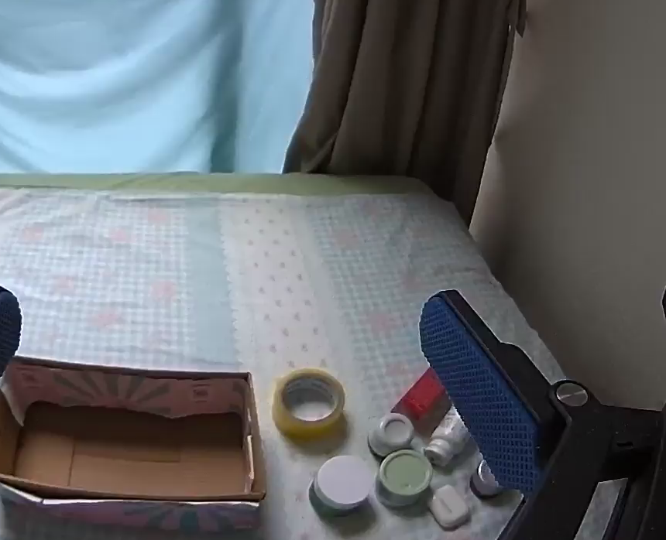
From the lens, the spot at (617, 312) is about 78.2 cm away.
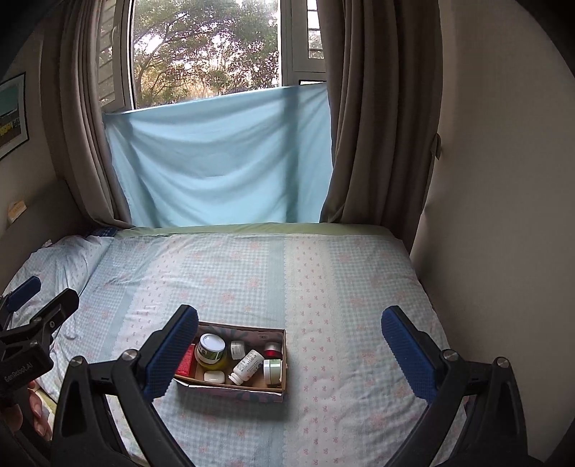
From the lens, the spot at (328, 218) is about 107.4 cm away.
